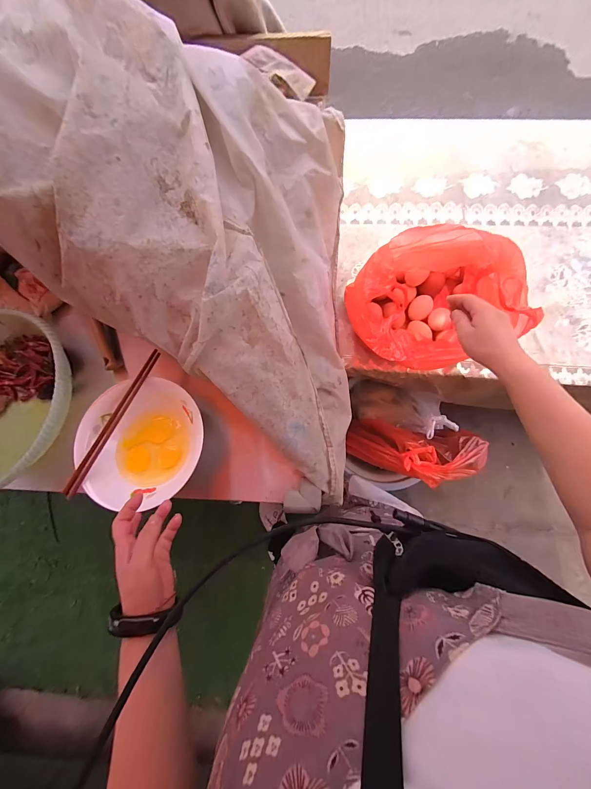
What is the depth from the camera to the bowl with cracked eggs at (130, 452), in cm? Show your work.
Edges: (148, 376), (148, 510)
Physical size across the line of sight ≈ 21.2 cm
Apparent size = 510 - 376 = 134 px
Focal length ≈ 300 px
Depth = focal length * physical size / apparent size = 300 * 21.2 / 134 = 47.5 cm
